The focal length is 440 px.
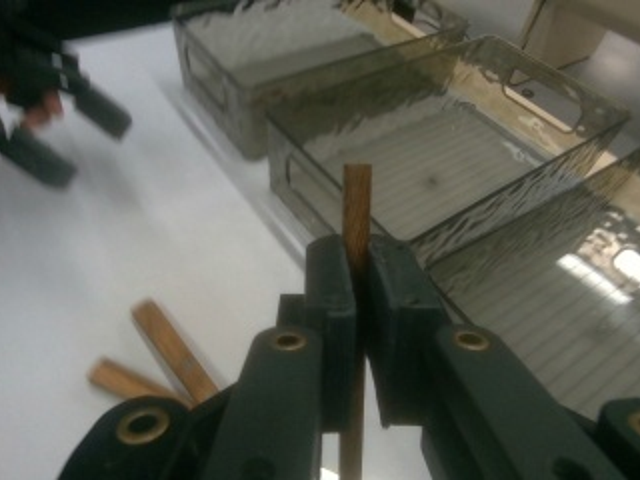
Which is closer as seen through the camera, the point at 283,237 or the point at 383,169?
the point at 283,237

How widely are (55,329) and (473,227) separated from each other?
28.5 cm

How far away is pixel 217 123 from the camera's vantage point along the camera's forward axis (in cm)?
41.8

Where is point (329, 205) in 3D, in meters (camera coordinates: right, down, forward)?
(0.006, -0.024, 0.300)

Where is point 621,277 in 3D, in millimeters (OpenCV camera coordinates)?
(237, 29, 343)

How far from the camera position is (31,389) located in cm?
25.5

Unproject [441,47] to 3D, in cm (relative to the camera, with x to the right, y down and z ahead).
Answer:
(11.8, -18.9, 42.5)

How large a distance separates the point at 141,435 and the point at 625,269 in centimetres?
39.8

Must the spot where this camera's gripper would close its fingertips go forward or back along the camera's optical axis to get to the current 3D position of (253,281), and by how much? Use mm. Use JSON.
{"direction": "forward", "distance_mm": 204}

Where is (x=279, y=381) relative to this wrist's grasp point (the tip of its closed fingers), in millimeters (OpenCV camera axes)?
(-13, 12, -56)

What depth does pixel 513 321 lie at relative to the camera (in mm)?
309

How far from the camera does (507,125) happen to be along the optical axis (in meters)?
0.45

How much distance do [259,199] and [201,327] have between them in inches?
4.93

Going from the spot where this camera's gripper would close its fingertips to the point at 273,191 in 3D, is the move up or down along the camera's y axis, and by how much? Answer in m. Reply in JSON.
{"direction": "up", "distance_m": 0.048}

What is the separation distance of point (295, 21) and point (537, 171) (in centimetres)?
33.2

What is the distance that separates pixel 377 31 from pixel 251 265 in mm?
386

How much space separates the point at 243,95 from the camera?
0.34 metres

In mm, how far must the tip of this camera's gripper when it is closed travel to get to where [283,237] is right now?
235

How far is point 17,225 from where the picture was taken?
331mm

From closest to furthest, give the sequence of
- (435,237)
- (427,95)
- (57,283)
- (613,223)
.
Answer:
1. (435,237)
2. (57,283)
3. (613,223)
4. (427,95)

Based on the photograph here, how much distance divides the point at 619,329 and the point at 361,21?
1.478ft

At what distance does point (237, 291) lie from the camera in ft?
1.02

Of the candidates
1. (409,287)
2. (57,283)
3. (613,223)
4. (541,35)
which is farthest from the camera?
(541,35)

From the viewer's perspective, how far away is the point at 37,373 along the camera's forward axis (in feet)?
0.85

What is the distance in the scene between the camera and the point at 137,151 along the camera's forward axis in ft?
1.29

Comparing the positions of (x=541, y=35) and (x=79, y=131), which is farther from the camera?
(x=541, y=35)

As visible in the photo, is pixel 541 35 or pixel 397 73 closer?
pixel 397 73
